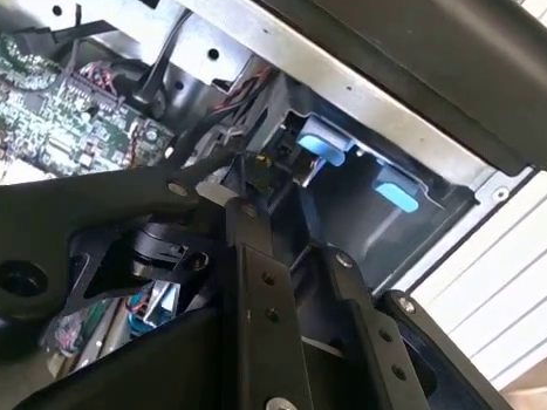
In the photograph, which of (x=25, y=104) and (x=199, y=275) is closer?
(x=199, y=275)

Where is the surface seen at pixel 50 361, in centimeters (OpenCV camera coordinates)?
(-3.3, 2.4, 6.8)

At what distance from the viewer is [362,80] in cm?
13.1

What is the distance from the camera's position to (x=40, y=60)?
27.1 centimetres

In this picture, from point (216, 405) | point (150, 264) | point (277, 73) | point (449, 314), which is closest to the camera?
point (216, 405)

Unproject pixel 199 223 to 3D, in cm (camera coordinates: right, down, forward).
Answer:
(-1.8, 0.4, 11.1)

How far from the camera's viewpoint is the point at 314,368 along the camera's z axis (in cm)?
8.4

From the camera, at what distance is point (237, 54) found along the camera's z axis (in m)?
0.195

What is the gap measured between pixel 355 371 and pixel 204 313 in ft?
0.097

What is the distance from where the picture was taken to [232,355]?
0.072 meters

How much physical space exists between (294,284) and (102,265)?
0.050m

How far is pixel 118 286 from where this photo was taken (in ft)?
0.322

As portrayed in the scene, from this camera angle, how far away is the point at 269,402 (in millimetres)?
64

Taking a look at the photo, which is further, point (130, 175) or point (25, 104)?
point (25, 104)

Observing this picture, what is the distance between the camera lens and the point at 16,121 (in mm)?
287

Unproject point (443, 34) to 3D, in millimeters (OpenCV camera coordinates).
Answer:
(45, -45, 125)

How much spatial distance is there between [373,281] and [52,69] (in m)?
0.224

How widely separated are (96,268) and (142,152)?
21.9 centimetres

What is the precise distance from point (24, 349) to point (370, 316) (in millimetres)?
64

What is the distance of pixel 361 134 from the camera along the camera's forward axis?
154 mm

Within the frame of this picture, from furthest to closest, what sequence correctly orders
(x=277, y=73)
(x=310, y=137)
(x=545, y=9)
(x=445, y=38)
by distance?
1. (x=545, y=9)
2. (x=277, y=73)
3. (x=310, y=137)
4. (x=445, y=38)

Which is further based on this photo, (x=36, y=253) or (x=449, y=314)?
(x=449, y=314)

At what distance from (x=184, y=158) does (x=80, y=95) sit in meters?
0.111
